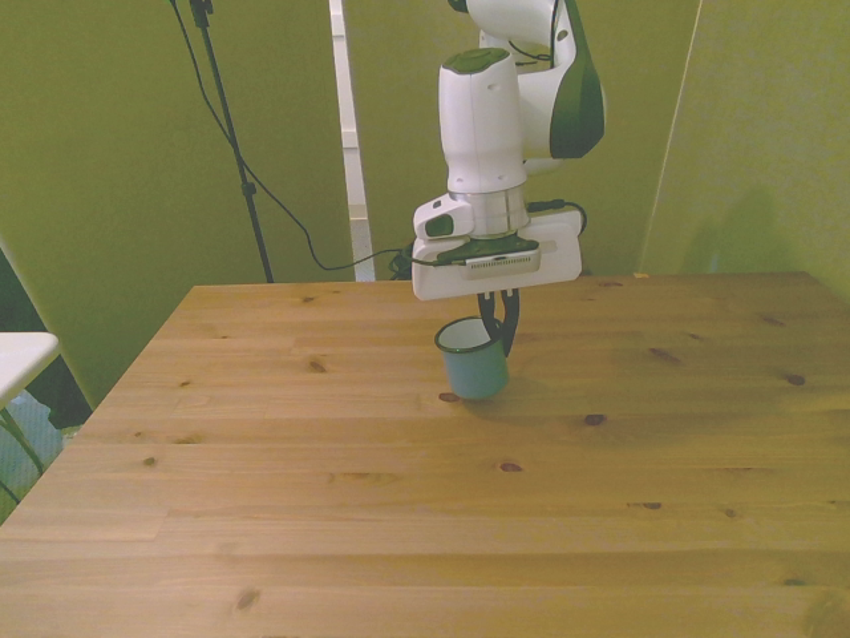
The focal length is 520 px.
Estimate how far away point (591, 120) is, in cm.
55.8
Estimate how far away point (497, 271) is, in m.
0.604
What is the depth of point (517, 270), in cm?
60.3
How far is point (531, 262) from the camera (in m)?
0.599
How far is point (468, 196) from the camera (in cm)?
54.4
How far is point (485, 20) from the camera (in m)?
0.699
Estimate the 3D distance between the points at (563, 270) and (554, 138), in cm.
14.6
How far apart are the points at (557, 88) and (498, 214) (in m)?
0.152
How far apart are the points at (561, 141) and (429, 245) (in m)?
0.184
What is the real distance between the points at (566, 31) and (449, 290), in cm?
33.1
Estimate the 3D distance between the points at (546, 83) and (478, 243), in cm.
18.7
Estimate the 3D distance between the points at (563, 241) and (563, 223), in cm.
2.0
